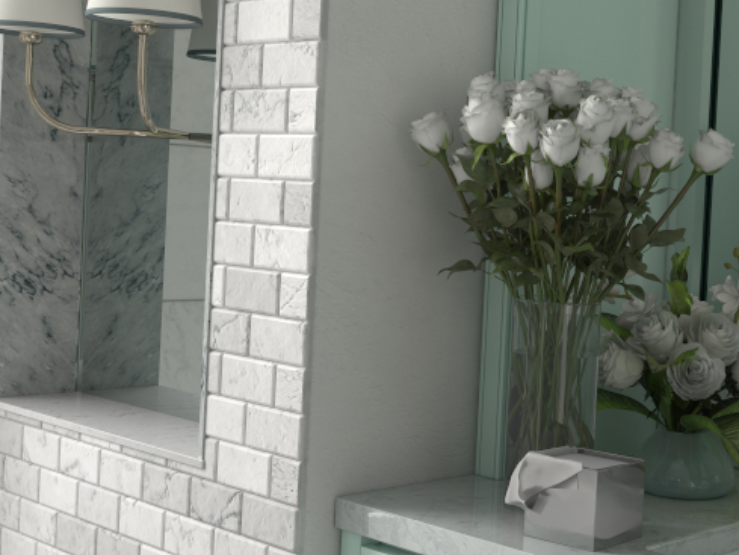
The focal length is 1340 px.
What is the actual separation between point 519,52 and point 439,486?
2.27ft

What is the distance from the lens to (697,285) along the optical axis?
7.72ft

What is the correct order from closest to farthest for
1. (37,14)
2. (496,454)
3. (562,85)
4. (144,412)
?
(562,85) → (496,454) → (37,14) → (144,412)

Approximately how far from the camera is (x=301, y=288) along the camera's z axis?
6.36 ft

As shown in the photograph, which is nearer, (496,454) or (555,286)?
(555,286)

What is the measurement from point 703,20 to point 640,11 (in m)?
0.13

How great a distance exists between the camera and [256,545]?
6.63ft

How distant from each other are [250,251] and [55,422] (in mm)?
633

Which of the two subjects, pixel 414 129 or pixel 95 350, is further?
pixel 95 350

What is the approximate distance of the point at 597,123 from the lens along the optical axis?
1.78m

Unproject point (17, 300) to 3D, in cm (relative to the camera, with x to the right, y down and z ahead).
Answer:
(-67, 4, 266)

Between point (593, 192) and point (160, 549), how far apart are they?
0.95 metres

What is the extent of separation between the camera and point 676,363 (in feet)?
6.48

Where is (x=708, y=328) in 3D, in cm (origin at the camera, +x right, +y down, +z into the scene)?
(52, 8, 203)

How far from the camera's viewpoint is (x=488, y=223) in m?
1.88

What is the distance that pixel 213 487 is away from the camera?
2102 millimetres

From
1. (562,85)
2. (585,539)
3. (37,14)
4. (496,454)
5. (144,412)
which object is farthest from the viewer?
(144,412)

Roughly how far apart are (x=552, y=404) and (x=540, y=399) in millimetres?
18

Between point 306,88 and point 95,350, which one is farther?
point 95,350

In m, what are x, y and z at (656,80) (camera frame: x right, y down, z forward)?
(0.51, -0.35, 2.35)

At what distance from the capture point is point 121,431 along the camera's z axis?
2336 mm

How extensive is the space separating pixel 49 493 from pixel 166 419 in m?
0.24

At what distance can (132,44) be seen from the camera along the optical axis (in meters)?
2.61
